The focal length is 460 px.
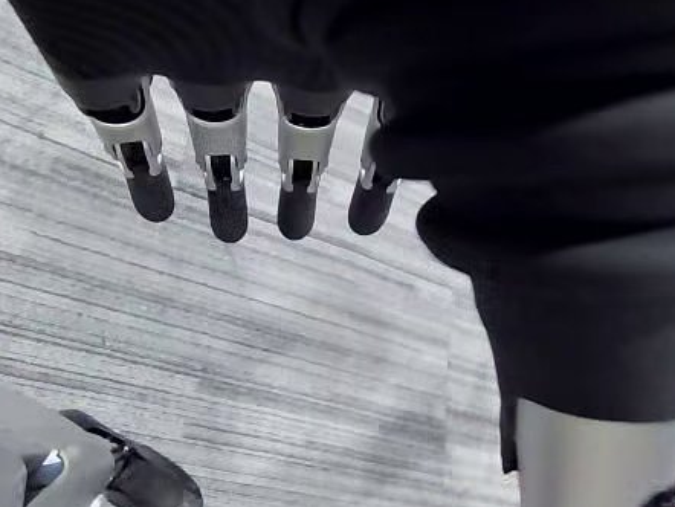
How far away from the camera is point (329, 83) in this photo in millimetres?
83

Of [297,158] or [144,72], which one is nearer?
[144,72]

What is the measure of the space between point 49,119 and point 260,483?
500 millimetres

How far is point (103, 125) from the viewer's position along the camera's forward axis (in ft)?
0.429

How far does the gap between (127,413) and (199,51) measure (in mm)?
508

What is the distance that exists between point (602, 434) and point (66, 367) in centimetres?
54.0

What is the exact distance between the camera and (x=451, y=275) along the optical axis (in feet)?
2.496

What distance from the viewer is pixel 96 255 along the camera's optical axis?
1.728 feet

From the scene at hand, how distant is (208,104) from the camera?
12.7 centimetres

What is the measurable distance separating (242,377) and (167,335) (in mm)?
105

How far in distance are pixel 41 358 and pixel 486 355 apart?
61.6 cm

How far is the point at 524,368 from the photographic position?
0.063 metres

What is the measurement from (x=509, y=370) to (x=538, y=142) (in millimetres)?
34

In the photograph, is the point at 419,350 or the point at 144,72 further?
the point at 419,350

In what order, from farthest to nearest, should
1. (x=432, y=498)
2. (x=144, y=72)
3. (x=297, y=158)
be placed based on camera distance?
(x=432, y=498), (x=297, y=158), (x=144, y=72)

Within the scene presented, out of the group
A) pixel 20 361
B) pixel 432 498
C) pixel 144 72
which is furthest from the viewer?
pixel 432 498

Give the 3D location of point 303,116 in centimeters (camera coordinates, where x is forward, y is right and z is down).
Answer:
(12.7, -1.0, -3.6)

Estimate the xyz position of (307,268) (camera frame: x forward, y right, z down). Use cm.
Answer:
(65.1, -4.4, 2.1)

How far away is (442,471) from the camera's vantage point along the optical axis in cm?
63.9

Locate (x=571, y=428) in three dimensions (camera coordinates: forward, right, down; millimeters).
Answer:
(63, 32, 24)

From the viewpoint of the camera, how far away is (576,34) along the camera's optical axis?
0.046m

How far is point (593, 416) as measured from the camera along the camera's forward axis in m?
0.060

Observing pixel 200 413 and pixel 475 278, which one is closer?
pixel 475 278
